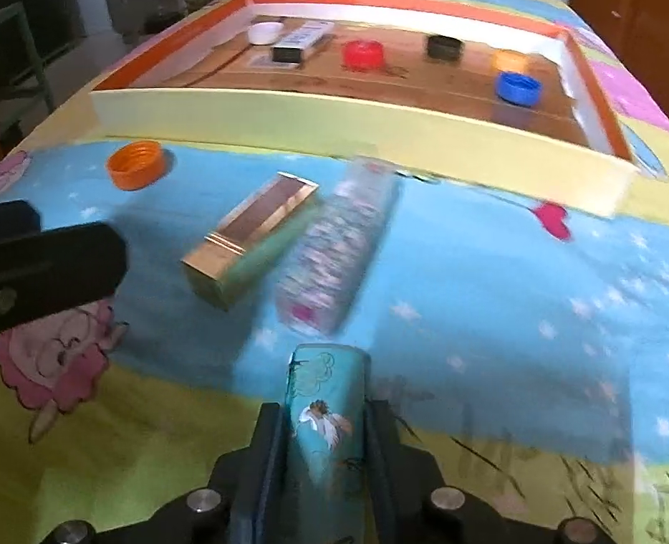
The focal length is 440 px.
d(the surface at [226, 252], the surface at [349, 399]) (cm):
6.8
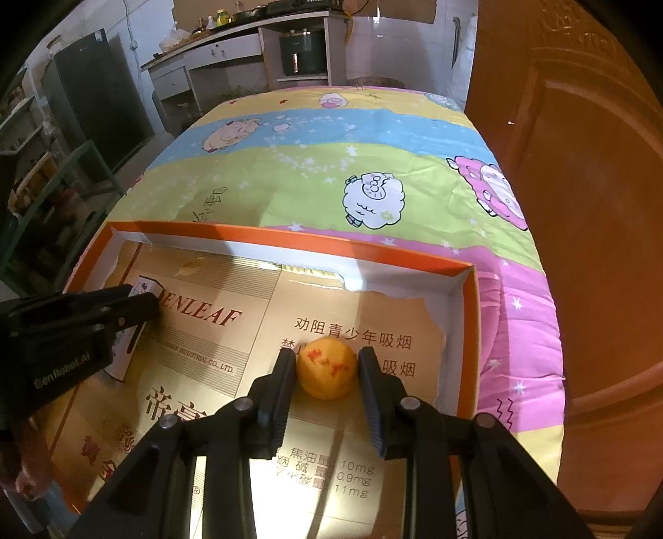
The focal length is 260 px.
d(the surface at [478, 268], the surface at [471, 95]) (cm):
52.2
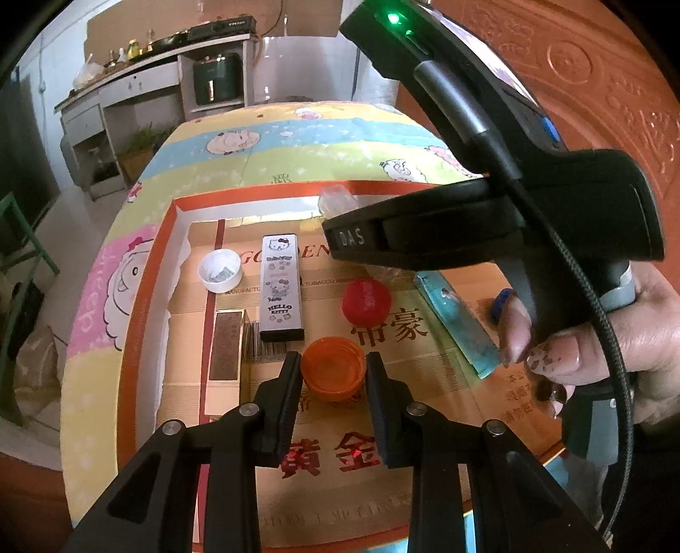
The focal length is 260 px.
d(the surface at [261, 386], the surface at [271, 453]) (cm):
3.3
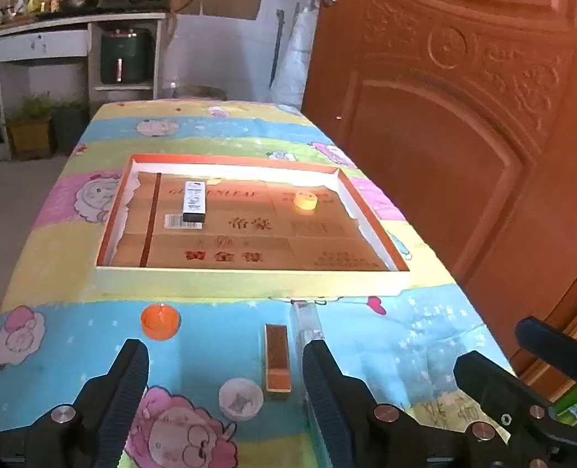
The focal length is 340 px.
d(the surface at [103, 198], the surface at [335, 330]) (cm):
31.4
